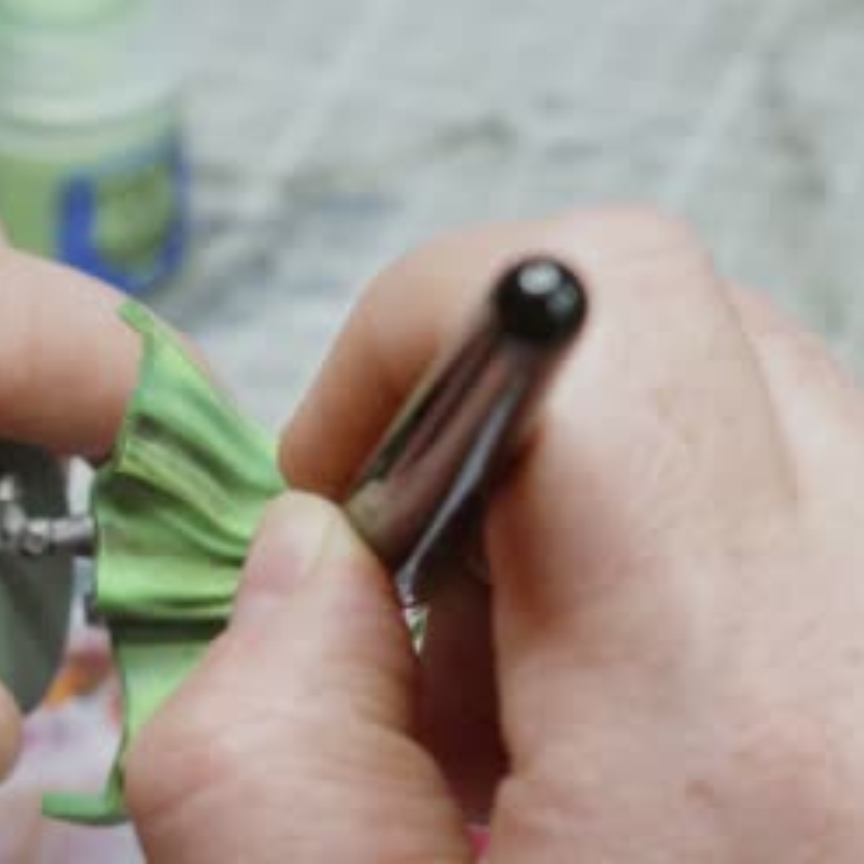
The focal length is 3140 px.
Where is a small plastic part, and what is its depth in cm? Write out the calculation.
Location: (169, 533)
Edge pixels: (120, 820), (197, 365)
Span in the image = √((197 − 120)² + (820 − 365)²) = 461 px
True span ≈ 4.6 cm
Distance = focal length × true span ÷ span in the image = 3140 × 4.6 ÷ 461 = 31.3 cm
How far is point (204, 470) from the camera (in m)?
0.314
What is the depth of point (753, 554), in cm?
26.5
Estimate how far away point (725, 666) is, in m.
0.262
